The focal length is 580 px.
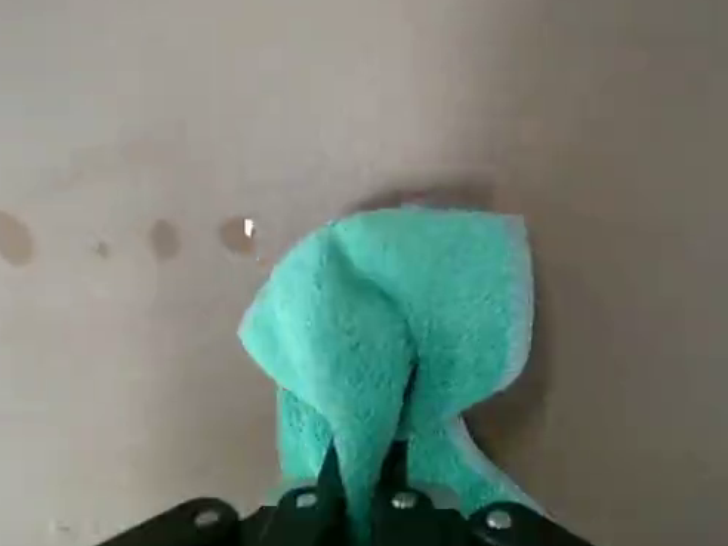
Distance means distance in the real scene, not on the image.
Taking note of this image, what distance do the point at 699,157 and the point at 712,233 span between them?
0.067 ft

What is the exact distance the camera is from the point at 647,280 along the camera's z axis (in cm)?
15.3

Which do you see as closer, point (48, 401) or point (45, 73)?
point (45, 73)

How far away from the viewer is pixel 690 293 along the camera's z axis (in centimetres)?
15.0

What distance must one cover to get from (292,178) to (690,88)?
111 mm

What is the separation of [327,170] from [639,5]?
93 millimetres

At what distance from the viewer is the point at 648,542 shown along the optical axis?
18.0cm

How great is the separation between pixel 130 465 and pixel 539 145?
20.4 centimetres

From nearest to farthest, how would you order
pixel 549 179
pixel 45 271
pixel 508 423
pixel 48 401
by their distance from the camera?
pixel 549 179
pixel 508 423
pixel 45 271
pixel 48 401

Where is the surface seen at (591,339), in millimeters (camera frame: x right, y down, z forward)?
(66, 19, 164)

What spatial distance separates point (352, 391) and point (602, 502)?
4.27 inches

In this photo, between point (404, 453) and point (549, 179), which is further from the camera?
point (549, 179)

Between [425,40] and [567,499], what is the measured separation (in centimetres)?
14.9

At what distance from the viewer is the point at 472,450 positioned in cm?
14.3

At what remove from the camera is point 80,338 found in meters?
0.226

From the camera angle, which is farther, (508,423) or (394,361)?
(508,423)

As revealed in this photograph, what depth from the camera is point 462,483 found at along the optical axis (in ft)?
0.458

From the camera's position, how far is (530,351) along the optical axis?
0.171 metres

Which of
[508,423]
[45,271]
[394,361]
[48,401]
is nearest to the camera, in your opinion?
[394,361]

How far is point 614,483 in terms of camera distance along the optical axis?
0.177 meters

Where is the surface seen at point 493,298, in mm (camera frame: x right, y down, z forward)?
(31, 6, 134)

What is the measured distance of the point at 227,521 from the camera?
0.108 m

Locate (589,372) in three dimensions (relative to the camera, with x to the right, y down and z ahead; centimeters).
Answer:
(6.7, 3.0, 16.7)
